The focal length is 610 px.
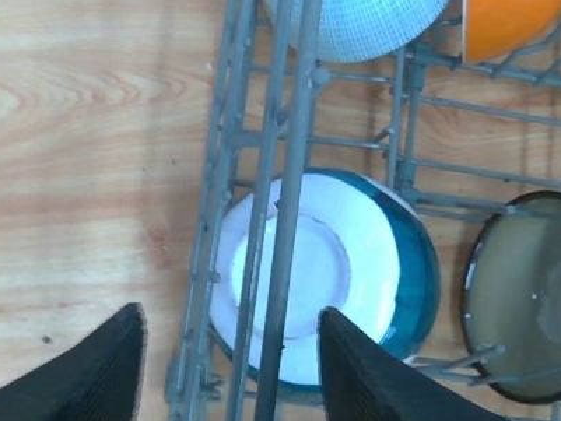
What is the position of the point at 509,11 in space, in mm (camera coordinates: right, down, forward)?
(114, -99, 316)

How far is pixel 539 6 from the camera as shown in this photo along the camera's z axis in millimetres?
317

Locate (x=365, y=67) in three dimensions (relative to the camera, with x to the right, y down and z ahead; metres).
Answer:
(0.055, -0.094, 0.409)

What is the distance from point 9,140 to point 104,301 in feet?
0.37

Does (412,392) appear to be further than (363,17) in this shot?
No

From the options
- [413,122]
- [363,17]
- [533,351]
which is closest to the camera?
[363,17]

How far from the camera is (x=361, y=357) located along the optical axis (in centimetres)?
10.8

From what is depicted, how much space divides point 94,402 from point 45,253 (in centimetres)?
28.5

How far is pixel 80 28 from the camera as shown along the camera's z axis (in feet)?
1.23

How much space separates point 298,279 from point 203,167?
0.15 m

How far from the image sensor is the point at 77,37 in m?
0.37

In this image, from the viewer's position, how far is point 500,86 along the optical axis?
42.7 cm

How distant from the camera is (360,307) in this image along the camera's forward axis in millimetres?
248

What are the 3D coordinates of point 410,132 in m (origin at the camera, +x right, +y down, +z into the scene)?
(0.082, -0.050, 0.398)

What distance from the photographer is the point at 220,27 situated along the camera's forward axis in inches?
15.50

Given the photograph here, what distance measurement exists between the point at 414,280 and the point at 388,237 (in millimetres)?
23

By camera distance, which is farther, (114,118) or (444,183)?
(444,183)

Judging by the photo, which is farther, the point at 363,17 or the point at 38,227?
the point at 38,227

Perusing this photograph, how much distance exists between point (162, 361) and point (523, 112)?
292 mm

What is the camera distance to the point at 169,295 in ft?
1.19

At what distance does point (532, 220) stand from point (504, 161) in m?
0.08

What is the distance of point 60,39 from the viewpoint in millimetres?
372

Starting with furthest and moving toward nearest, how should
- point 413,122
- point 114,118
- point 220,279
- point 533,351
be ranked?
point 413,122
point 114,118
point 533,351
point 220,279
